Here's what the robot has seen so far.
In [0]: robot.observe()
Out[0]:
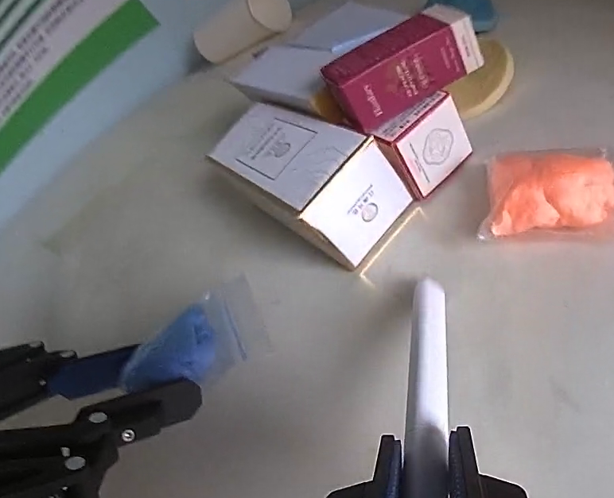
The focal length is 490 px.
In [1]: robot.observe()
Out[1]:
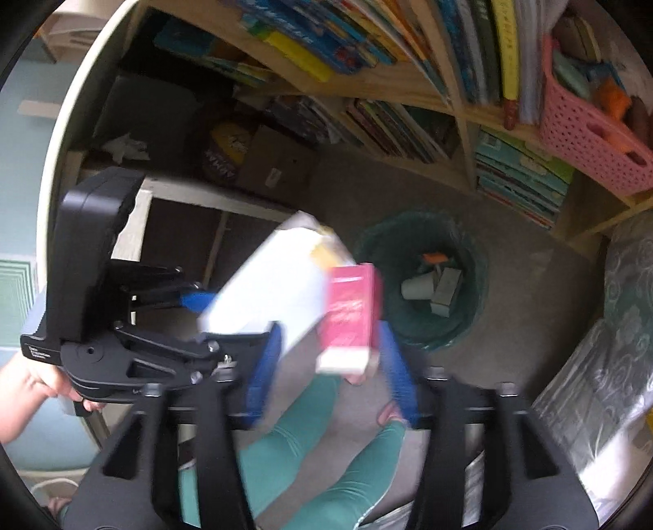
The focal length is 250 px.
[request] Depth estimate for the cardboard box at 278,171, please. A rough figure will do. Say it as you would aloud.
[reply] Seventy centimetres
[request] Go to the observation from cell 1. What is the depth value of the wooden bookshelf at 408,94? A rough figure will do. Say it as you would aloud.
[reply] Twenty-nine centimetres
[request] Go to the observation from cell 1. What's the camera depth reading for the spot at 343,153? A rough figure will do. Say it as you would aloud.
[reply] Seventy-two centimetres
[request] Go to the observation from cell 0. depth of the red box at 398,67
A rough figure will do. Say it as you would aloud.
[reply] Twenty centimetres
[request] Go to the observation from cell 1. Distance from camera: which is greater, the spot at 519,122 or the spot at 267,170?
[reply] The spot at 267,170
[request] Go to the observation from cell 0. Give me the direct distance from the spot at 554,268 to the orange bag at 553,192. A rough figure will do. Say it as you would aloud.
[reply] Three centimetres
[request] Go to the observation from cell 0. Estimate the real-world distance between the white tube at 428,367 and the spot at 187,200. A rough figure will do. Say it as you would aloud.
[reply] Twenty-seven centimetres
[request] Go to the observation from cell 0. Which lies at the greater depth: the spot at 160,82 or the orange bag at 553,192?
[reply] The spot at 160,82
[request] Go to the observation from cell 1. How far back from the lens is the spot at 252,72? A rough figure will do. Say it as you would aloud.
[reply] Forty centimetres
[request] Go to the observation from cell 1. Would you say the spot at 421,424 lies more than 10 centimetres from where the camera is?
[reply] No
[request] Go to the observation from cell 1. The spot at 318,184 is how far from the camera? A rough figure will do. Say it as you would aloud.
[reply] Seventy-eight centimetres
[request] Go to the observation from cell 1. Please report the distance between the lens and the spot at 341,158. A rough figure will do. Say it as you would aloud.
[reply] Seventy-two centimetres
